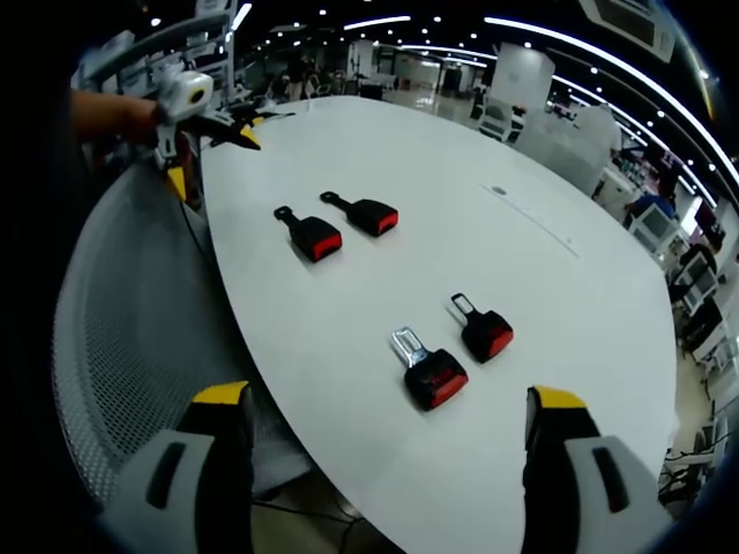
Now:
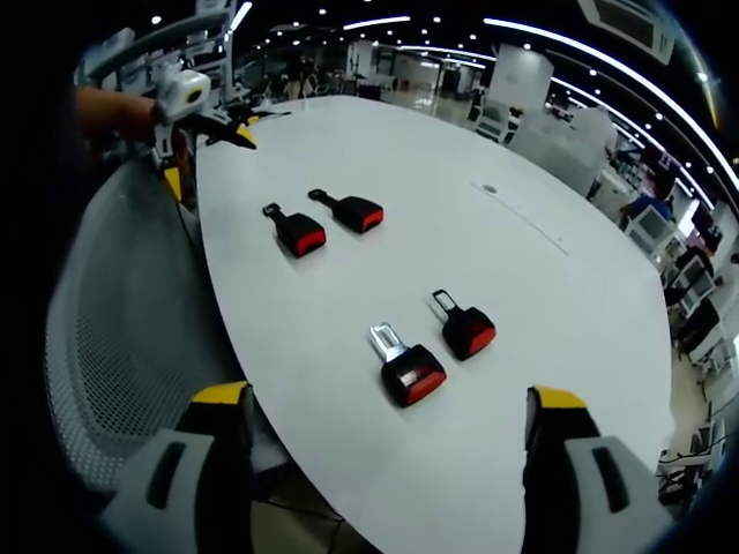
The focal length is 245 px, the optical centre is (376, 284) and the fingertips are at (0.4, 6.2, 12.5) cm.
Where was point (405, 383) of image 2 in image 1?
[430, 387]
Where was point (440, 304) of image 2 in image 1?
[459, 307]
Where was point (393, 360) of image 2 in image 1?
[416, 365]
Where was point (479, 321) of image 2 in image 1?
[498, 324]
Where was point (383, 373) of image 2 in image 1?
[407, 378]
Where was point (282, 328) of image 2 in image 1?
[301, 335]
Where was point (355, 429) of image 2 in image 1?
[379, 434]
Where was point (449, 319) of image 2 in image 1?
[468, 322]
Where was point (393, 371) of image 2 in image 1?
[416, 375]
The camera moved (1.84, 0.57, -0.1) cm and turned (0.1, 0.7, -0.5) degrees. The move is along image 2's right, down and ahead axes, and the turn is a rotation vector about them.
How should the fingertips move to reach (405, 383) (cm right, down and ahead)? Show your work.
Match in image 1: (430, 387)
Lens distortion: too large to triangulate
Depth ≈ 20.1 cm
Right of the camera ≈ 2.5 cm
Down from the camera ≈ 8.7 cm
Offset = (right, down, depth) - fingertips = (2.5, 8.7, 20.1) - (0.4, 6.2, 12.5) = (2.1, 2.5, 7.6) cm
Would the fingertips close on that exact spot? no
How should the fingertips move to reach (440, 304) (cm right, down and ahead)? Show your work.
Match in image 1: (459, 307)
Lens distortion: too large to triangulate
Depth ≈ 27.6 cm
Right of the camera ≈ 7.4 cm
Down from the camera ≈ 2.3 cm
Offset = (right, down, depth) - fingertips = (7.4, 2.3, 27.6) - (0.4, 6.2, 12.5) = (7.0, -3.9, 15.1) cm
Would the fingertips close on that exact spot? no
